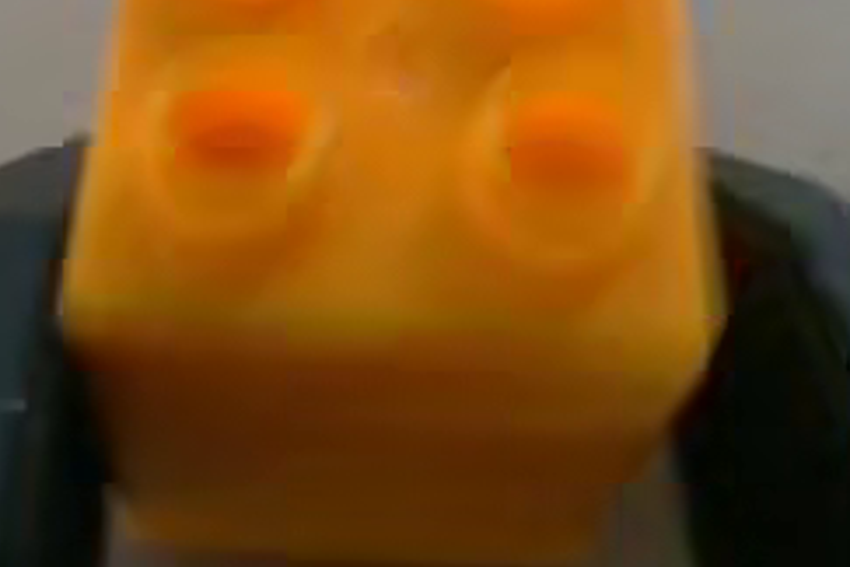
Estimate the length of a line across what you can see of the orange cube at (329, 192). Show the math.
Real span: about 3.3 cm
Opposite edges: (83, 183), (708, 208)
Span in pixels = sqrt((708 - 83)^2 + (208 - 183)^2) = 625 px
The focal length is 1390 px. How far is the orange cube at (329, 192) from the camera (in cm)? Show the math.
Distance = focal length * real span / span in pixels = 1390 * 3.3 / 625 = 7.3 cm
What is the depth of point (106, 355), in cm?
7.1
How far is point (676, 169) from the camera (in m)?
0.075
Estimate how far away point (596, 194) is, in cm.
7.0
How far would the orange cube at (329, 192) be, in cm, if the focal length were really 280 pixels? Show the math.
Distance = focal length * real span / span in pixels = 280 * 3.3 / 625 = 1.5 cm
